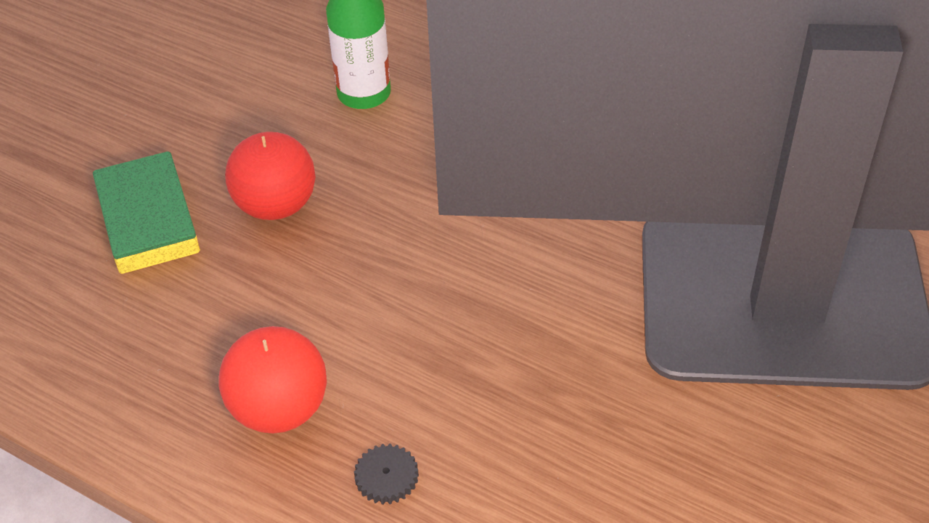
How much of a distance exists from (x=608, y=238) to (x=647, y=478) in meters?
0.230

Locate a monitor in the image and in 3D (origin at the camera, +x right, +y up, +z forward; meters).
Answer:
(713, 149), at (0.174, 0.078, 0.933)

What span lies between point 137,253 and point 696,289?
0.449 metres

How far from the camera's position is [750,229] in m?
1.092

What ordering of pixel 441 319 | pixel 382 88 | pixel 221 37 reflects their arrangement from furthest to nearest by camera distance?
pixel 221 37, pixel 382 88, pixel 441 319

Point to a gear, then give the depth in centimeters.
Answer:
(386, 473), 95.0 centimeters

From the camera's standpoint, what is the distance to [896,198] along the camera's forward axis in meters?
0.957

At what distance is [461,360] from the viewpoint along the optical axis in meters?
1.024

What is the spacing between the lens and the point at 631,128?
0.923m

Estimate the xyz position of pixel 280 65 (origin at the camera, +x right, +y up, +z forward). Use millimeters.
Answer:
(-173, 184, 1255)

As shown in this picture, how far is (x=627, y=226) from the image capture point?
1110 mm

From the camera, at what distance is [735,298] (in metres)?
1.044

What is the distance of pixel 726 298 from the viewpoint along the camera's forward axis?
1045 mm

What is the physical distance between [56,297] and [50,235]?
70mm

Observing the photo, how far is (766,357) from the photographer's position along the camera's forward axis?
3.302ft

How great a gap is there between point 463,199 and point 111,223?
0.308 meters

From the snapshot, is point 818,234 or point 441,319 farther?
point 441,319

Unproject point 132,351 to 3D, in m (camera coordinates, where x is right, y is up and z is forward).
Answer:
(-0.259, -0.070, 1.037)

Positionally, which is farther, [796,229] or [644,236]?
[644,236]
